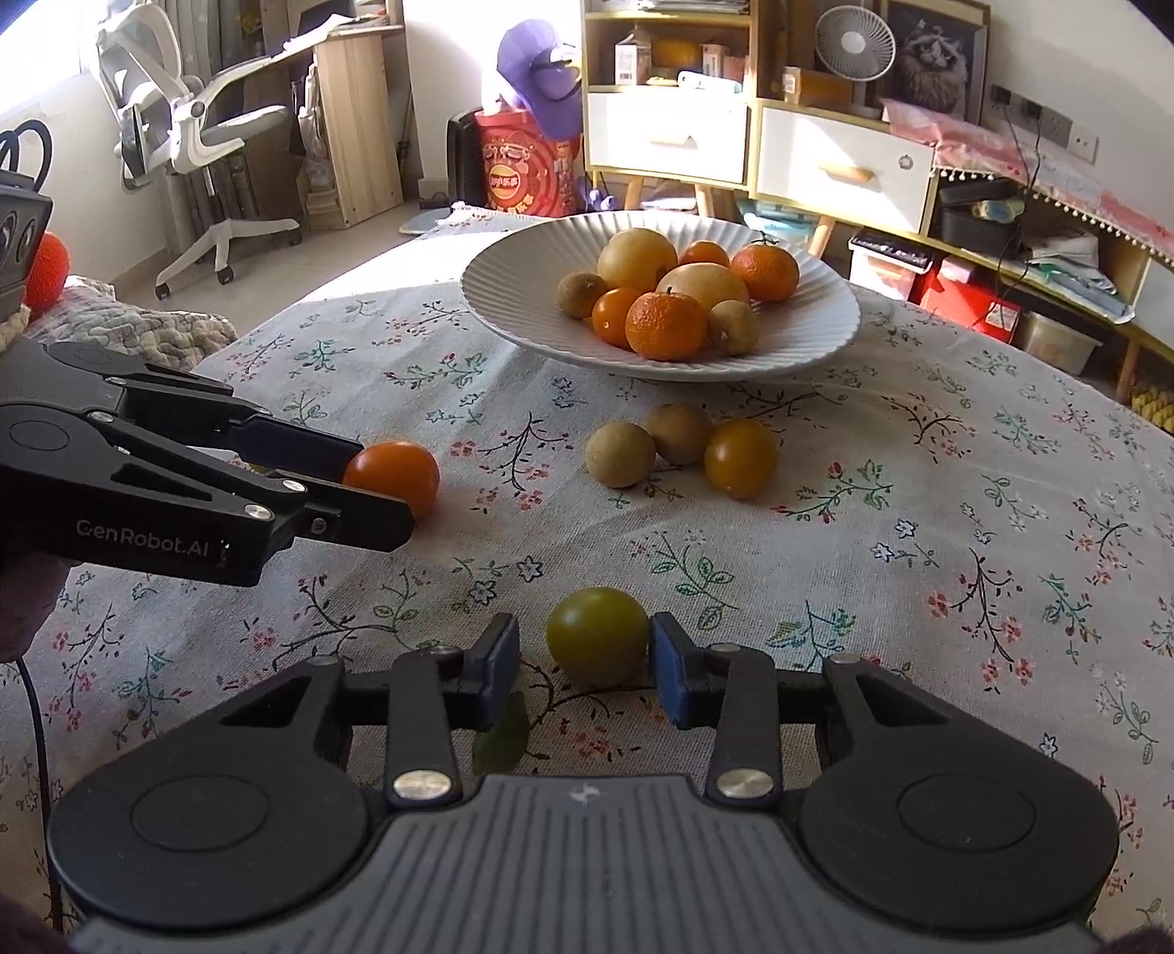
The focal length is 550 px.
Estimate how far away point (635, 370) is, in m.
0.192
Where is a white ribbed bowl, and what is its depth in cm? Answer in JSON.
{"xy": [507, 286], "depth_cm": 27.3}
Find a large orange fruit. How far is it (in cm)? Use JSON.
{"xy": [666, 326], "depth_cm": 22.3}
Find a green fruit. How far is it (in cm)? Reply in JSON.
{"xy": [596, 634], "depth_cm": 13.4}
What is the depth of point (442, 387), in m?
0.256
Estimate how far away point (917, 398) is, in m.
0.243
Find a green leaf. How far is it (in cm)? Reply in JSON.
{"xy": [499, 750], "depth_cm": 13.7}
